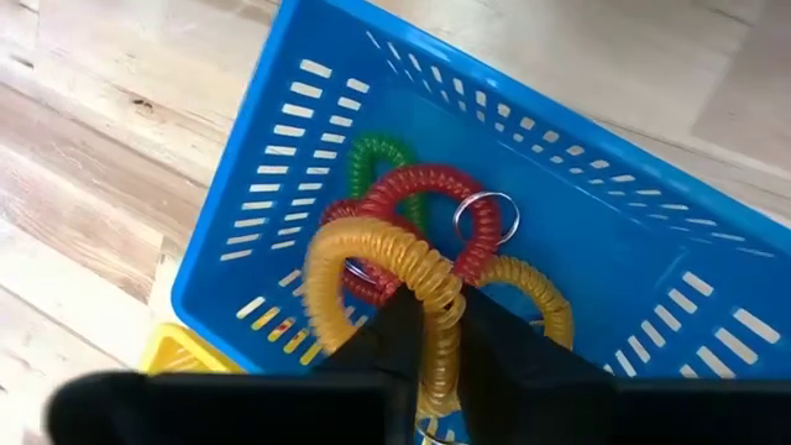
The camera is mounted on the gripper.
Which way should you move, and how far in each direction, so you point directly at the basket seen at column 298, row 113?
Left 41 mm, up 44 mm.

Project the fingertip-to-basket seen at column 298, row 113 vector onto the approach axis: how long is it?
Approximately 33 mm.

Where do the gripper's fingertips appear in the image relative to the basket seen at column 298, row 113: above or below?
Below.

